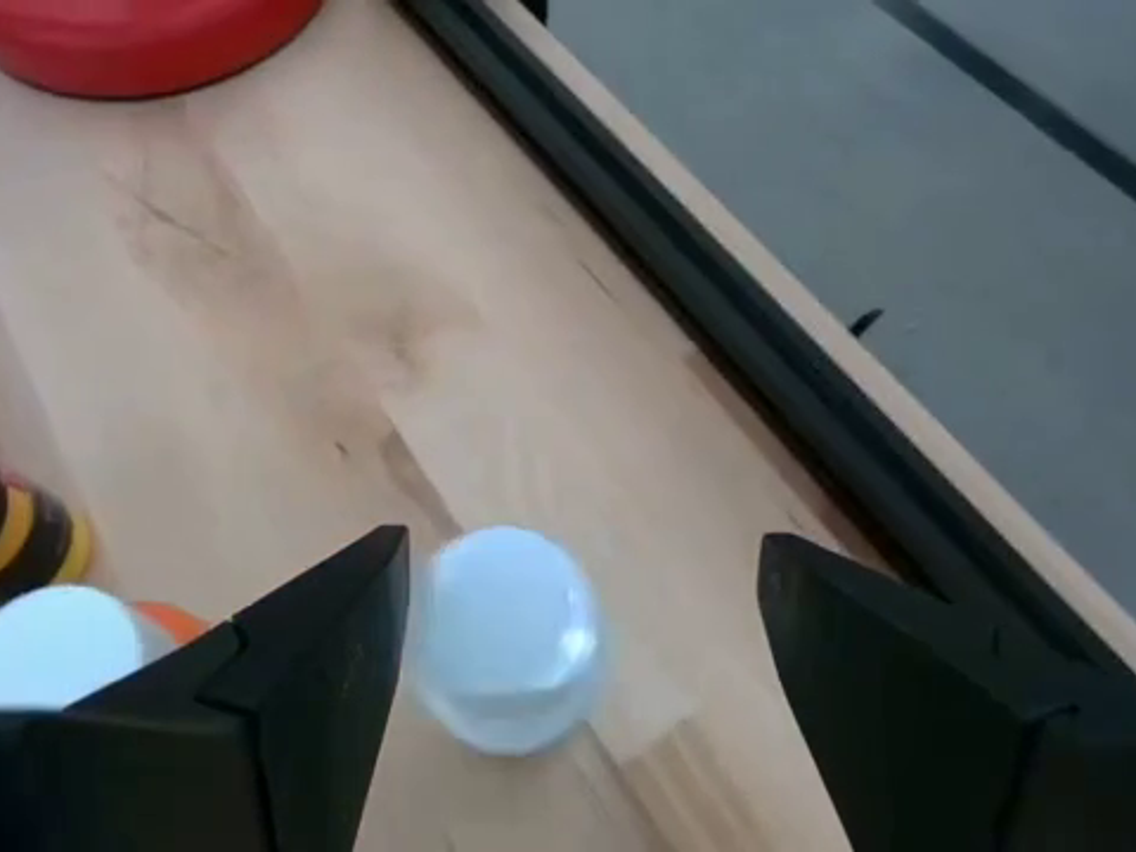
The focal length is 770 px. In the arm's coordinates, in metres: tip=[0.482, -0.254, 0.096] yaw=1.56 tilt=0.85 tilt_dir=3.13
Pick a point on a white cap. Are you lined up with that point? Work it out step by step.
White cap: at (67, 640)
Spot straight below the gripper: (576, 618)
Offset right in the image: about -0.074 m
Offset up in the image: about -0.011 m
Image right, in the arm's axes = (cos(yaw), sin(yaw)) = (cos(1.56), sin(1.56)) = (0.011, 1.000)
Image up, in the arm's axes = (-sin(yaw), cos(yaw)) = (-1.000, 0.011)
Move = offset right * image right + offset up * image up = -0.074 * (0.011, 1.000) + (-0.011) * (-1.000, 0.011) = (0.010, -0.074) m
Target = tip + move = (0.482, -0.254) + (0.010, -0.074) = (0.492, -0.328) m
Length of the move = sqrt(0.010^2 + (-0.074)^2) = 0.075 m
Lined up (within 0.02 m)? 0.075 >= 0.02, so no
